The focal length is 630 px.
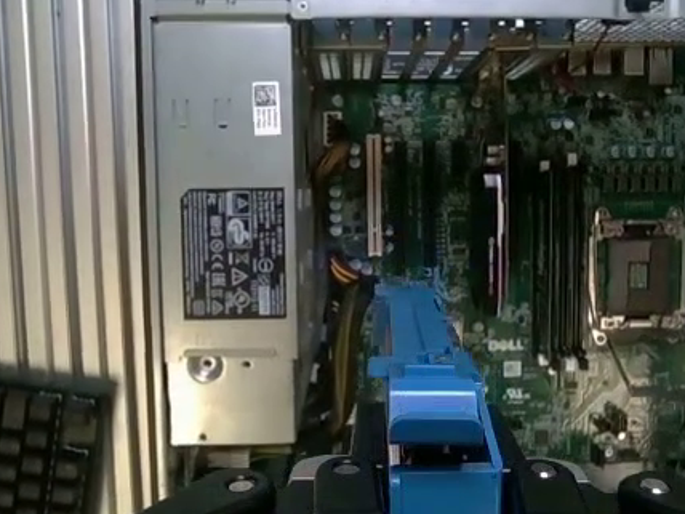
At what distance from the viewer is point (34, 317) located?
1.618 ft

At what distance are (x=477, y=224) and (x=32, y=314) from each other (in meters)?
0.34

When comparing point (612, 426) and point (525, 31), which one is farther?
point (612, 426)

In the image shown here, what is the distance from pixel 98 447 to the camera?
49.3 centimetres

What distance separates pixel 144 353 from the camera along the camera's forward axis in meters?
0.50

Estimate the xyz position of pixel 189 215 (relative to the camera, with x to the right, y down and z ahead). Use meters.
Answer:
(-0.074, -0.020, 0.310)

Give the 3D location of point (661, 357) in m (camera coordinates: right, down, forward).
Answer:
(0.242, 0.077, 0.465)

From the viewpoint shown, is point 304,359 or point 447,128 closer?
point 304,359

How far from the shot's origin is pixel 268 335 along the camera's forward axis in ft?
1.04

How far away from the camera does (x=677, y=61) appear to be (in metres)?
0.44

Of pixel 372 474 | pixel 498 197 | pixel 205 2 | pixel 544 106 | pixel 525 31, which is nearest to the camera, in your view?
pixel 372 474

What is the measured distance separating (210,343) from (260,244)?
55 mm

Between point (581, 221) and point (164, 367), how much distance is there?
1.001ft

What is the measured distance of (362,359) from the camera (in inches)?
16.74

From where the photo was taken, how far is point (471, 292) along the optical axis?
46.1cm

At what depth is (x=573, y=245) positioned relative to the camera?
1.479 ft

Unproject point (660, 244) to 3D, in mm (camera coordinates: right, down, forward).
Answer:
(236, -9, 454)

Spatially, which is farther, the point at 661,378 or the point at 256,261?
the point at 661,378

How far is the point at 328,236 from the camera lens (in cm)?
45.0

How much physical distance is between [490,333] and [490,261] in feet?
0.31

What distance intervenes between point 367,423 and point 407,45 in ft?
0.85

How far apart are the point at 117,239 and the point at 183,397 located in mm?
206

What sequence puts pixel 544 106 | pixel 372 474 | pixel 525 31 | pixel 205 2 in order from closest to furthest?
pixel 372 474 → pixel 205 2 → pixel 525 31 → pixel 544 106
